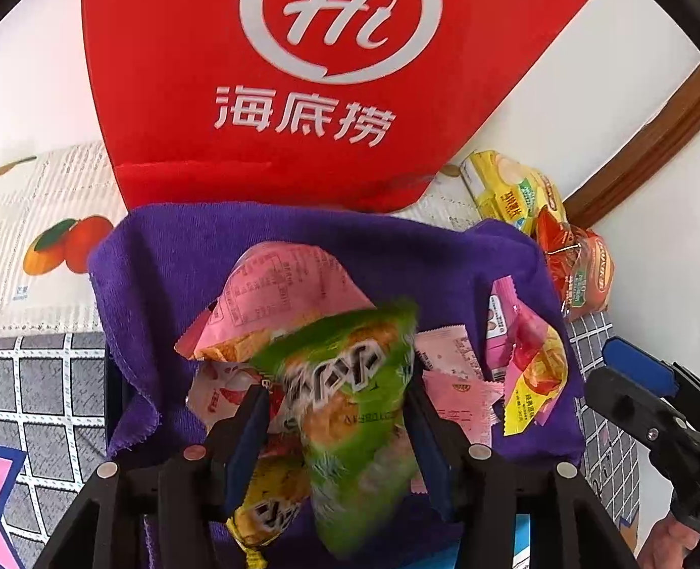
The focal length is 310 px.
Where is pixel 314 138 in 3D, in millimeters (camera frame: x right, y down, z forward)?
(-19, -83, 160)

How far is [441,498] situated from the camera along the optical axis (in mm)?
64

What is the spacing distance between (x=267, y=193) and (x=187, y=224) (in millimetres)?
58

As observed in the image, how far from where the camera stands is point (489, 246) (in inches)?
9.65

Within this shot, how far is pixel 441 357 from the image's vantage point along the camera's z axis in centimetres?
19.3

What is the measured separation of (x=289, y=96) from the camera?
0.430 feet

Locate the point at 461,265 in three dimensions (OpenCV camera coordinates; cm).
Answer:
(9.0, -1.7, 24.1)

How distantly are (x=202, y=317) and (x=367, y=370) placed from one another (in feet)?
0.27

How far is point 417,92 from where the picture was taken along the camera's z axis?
13.9 centimetres

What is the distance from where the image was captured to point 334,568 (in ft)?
0.34

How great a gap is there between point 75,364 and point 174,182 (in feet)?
0.41

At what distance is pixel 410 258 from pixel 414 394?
0.14 meters

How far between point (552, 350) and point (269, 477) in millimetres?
189

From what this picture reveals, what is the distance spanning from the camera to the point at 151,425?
10.6cm

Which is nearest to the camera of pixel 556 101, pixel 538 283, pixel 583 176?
pixel 538 283

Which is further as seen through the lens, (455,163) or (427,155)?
(455,163)

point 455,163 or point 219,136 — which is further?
point 455,163

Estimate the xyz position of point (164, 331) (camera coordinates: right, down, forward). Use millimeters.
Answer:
(-100, 23, 145)

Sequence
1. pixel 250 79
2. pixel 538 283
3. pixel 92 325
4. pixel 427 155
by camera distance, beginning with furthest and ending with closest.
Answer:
1. pixel 538 283
2. pixel 427 155
3. pixel 92 325
4. pixel 250 79

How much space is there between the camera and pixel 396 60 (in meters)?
0.12

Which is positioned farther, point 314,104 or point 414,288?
point 414,288

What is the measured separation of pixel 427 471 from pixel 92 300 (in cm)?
19.9

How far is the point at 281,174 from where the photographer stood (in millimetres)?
180
